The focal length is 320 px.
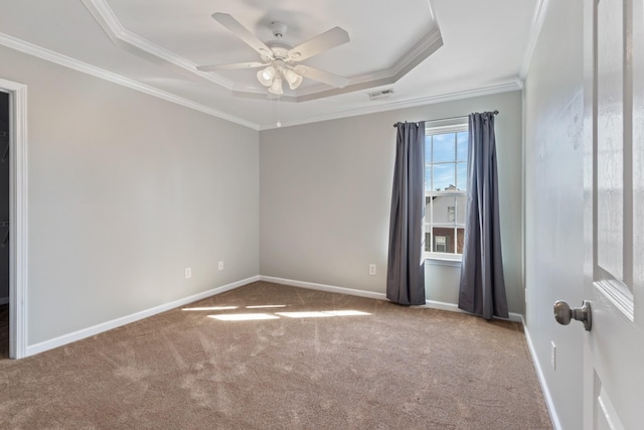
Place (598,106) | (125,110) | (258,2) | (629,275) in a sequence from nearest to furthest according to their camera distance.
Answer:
(629,275) → (598,106) → (258,2) → (125,110)

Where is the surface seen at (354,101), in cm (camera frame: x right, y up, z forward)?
(38, 132, 371)

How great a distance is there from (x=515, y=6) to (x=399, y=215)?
7.02ft

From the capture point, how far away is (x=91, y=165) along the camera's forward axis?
283 centimetres

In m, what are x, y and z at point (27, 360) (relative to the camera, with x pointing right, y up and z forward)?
(-2.19, -1.08, 2.38)

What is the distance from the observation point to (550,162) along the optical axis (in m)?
1.78

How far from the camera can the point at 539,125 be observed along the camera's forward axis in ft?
7.02

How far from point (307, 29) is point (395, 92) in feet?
4.41

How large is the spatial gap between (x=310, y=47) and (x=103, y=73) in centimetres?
206

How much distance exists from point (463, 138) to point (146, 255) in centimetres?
363

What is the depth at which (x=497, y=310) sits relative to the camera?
3191 mm

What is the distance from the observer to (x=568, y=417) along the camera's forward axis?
1.46 meters

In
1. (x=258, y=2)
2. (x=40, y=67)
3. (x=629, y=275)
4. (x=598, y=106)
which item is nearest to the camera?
(x=629, y=275)

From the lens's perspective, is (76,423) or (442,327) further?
(442,327)

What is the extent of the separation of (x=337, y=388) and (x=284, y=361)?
52cm

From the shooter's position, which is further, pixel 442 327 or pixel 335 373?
pixel 442 327

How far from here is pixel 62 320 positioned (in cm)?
266

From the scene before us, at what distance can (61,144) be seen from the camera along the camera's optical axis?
2621 millimetres

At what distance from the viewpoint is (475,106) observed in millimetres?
3371

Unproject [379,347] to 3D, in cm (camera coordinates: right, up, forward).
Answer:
(47, -109, 262)

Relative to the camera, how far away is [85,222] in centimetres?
280

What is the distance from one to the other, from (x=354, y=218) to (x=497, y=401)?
2509 mm
